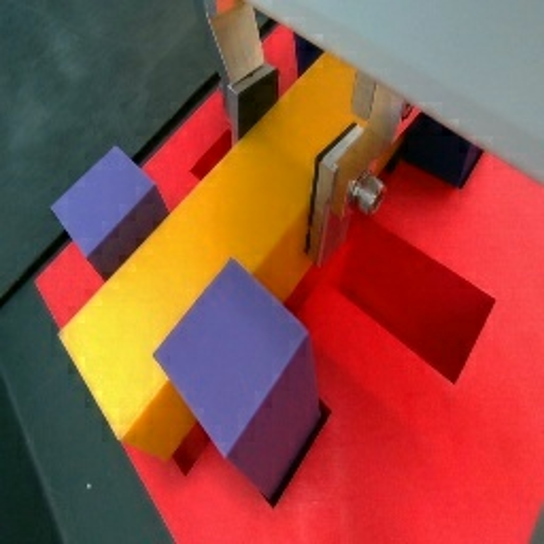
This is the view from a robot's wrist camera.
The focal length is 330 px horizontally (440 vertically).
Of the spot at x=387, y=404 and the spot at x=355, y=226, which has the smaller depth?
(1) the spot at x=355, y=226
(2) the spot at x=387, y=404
2
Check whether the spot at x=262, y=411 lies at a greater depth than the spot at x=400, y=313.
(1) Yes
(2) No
2
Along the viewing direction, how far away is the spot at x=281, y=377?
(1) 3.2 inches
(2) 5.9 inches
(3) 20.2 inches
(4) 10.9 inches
1
